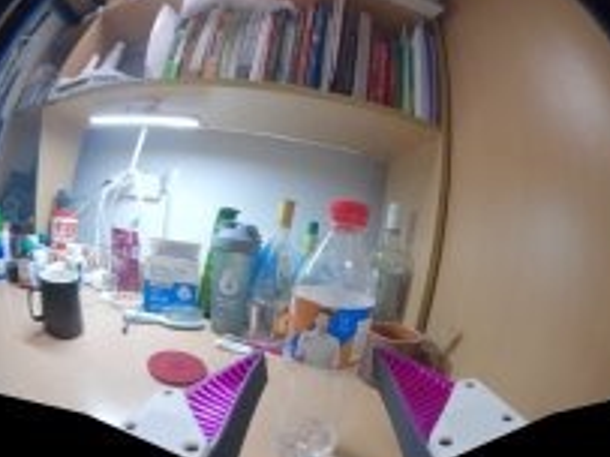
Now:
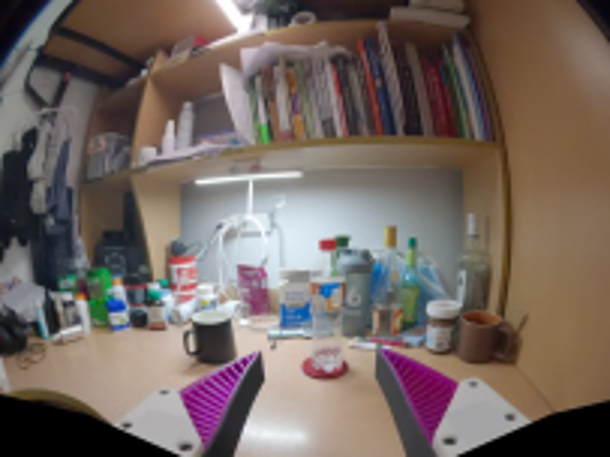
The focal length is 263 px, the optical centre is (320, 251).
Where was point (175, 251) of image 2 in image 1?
[60, 202]
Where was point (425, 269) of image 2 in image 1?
[325, 264]
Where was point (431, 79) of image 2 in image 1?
[378, 52]
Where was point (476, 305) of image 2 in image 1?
[387, 315]
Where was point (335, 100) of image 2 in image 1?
[260, 49]
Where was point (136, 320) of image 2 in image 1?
[11, 273]
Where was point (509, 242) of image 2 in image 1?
[438, 242]
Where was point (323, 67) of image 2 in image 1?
[261, 18]
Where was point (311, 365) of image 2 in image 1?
[159, 361]
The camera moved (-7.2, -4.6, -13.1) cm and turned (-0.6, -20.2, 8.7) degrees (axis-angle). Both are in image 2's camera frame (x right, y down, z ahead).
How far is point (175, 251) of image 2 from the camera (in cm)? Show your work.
In image 1: (60, 202)
Lens distortion: too large to triangulate
Estimated depth ≈ 81.1 cm
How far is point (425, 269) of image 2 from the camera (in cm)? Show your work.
In image 1: (325, 264)
Lens distortion: too large to triangulate
Estimated depth ≈ 67.1 cm
